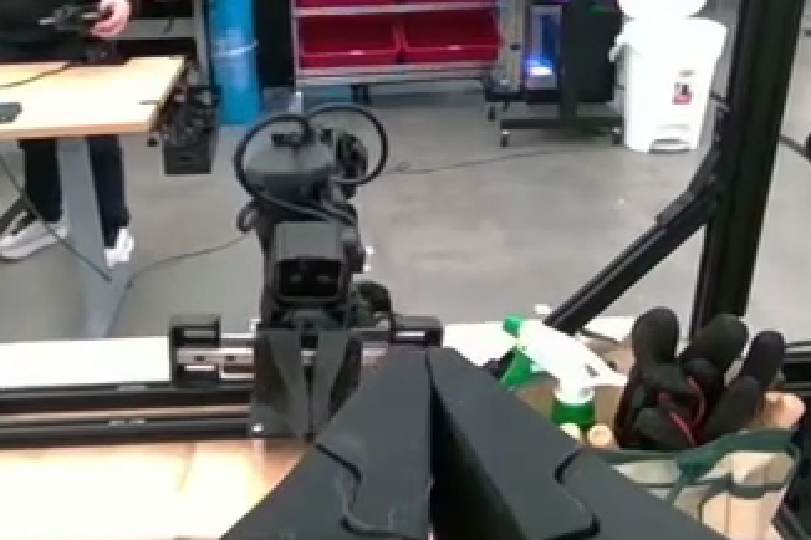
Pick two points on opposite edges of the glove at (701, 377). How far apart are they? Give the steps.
True size ≈ 7.7 cm
Edges: (694, 444), (707, 325)
Size in pixels = sqrt((707 - 694)^2 + (444 - 325)^2) = 120 px
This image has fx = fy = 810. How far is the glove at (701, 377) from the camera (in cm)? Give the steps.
Depth = focal length * true size / size in pixels = 810 * 7.7 / 120 = 52.0 cm
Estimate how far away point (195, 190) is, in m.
3.54
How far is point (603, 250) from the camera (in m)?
2.98
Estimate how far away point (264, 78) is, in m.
4.63
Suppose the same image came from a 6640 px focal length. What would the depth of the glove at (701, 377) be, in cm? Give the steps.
Depth = focal length * true size / size in pixels = 6640 * 7.7 / 120 = 426.1 cm
